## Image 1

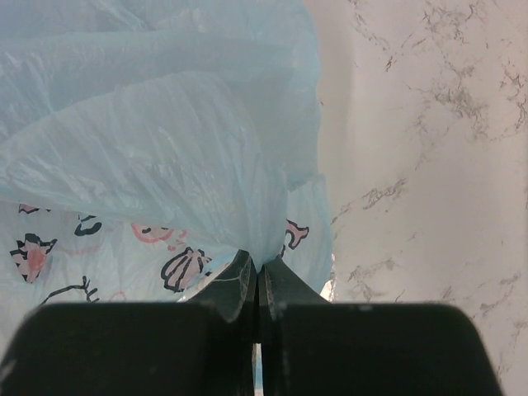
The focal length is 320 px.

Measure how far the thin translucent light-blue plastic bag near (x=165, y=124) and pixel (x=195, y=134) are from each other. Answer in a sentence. The segment joining the thin translucent light-blue plastic bag near (x=165, y=124) and pixel (x=195, y=134) has a length of 0.024 m.
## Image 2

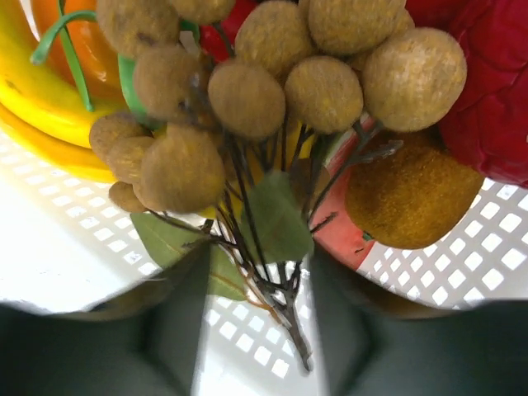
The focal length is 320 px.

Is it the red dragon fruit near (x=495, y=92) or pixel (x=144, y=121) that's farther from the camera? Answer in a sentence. Depth comparison of the red dragon fruit near (x=495, y=92) and pixel (x=144, y=121): the farther is pixel (x=144, y=121).
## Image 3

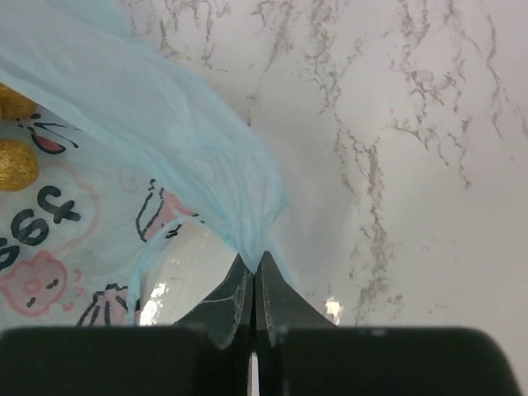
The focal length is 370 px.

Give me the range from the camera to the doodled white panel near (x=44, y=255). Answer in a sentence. From where the picture was taken, the doodled white panel near (x=44, y=255) is about 0.209 m away.
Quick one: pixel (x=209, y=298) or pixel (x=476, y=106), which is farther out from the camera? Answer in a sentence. Given pixel (x=476, y=106) and pixel (x=209, y=298), the farther one from the lens is pixel (x=476, y=106).
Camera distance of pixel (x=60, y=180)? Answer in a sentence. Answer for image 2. Seen from the camera, pixel (x=60, y=180) lies at a depth of 0.182 m.
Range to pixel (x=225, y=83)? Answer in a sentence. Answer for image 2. The estimated depth of pixel (x=225, y=83) from the camera is 0.086 m.
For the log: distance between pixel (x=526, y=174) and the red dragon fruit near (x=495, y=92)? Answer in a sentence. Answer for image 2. Taking depth into account, pixel (x=526, y=174) and the red dragon fruit near (x=495, y=92) are 0.026 m apart.
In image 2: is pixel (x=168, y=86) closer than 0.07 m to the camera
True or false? false
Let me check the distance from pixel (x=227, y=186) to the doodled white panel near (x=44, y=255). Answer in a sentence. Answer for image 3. distance from pixel (x=227, y=186) to the doodled white panel near (x=44, y=255) is roughly 0.115 m
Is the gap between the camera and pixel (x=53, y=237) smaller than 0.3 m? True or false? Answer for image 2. true
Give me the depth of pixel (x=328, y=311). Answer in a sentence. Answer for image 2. Seen from the camera, pixel (x=328, y=311) lies at a depth of 0.105 m.
